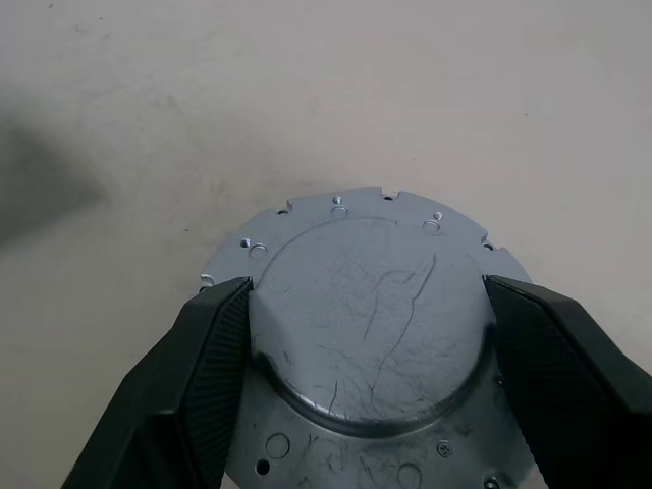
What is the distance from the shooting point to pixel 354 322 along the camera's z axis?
90 mm

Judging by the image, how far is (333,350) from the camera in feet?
0.285

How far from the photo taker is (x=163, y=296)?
0.130 m

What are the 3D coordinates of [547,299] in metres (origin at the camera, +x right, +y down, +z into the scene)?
(0.043, 0.010, 0.077)

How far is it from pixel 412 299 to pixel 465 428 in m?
0.029

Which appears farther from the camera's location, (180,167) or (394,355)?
(180,167)

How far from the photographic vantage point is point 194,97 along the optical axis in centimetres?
18.8

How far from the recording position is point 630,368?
0.062 metres

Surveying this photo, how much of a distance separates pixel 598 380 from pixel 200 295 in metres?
0.071

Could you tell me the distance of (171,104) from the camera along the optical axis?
7.28 inches

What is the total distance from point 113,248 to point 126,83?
0.097 metres

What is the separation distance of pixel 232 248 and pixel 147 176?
0.075m

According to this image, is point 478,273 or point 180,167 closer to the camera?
point 478,273

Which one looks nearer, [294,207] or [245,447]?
[245,447]

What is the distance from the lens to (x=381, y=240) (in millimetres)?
104

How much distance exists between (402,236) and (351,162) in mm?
74

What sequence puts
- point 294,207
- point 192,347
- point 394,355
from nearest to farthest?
point 192,347 → point 394,355 → point 294,207

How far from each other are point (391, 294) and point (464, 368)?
0.022 m

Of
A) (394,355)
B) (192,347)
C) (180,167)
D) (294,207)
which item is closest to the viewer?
(192,347)

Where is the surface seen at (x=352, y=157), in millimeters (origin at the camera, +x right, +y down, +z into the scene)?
(13, -38, 172)

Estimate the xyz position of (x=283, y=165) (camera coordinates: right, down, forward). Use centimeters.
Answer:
(-1.6, -3.4, 16.7)

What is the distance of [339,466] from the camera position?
0.077m

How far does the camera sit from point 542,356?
0.073 meters
